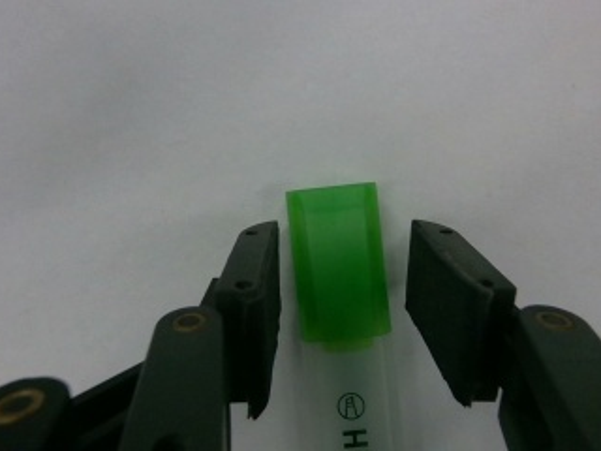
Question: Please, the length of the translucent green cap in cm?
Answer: That's around 4.1 cm.

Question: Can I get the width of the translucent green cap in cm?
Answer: Approximately 2.3 cm.

